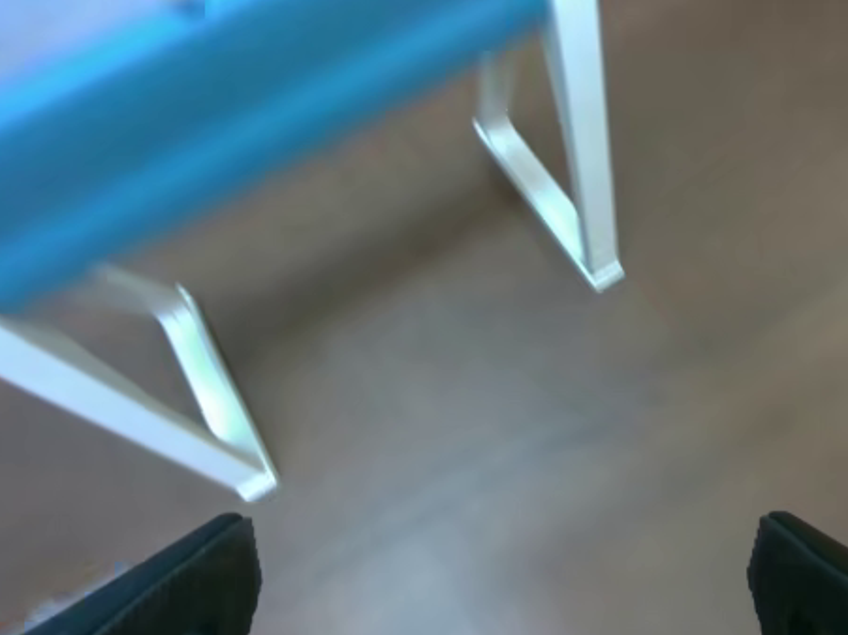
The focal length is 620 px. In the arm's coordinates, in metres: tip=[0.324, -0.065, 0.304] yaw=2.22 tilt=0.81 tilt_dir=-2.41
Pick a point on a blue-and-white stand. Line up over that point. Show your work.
Blue-and-white stand: at (226, 85)
Spot straight below the gripper: (550, 532)
Offset right in the picture ≈ -0.114 m
Offset up in the picture ≈ 0.154 m
Picture right, in the arm's axes = (cos(yaw), sin(yaw)) = (cos(2.22), sin(2.22)) = (-0.605, 0.797)
Picture up, in the arm's axes = (-sin(yaw), cos(yaw)) = (-0.797, -0.605)
Move = offset right * picture right + offset up * picture up = -0.114 * (-0.605, 0.797) + 0.154 * (-0.797, -0.605) = (-0.054, -0.184) m
New position = tip + move = (0.324, -0.065) + (-0.054, -0.184) = (0.270, -0.249) m
Distance to move = sqrt((-0.054)^2 + (-0.184)^2) = 0.192 m
Already lined up (within 0.02 m)? 0.192 >= 0.02, so no
